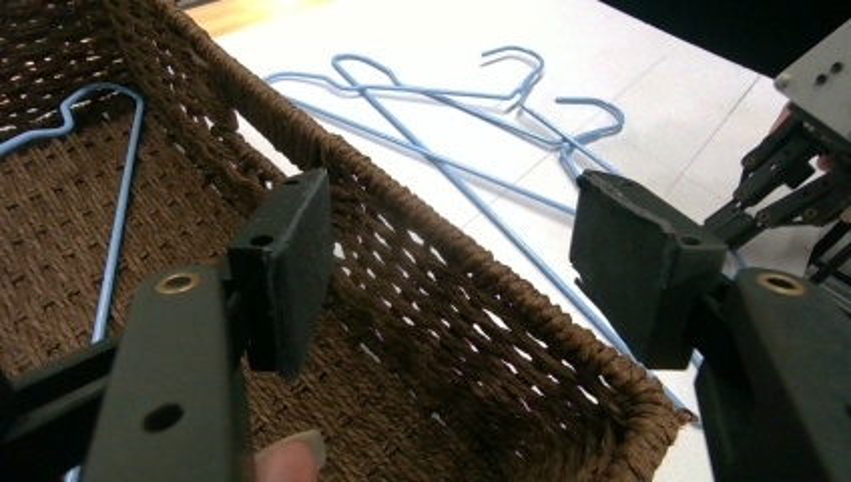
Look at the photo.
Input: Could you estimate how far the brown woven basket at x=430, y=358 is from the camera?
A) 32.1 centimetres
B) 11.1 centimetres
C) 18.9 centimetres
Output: C
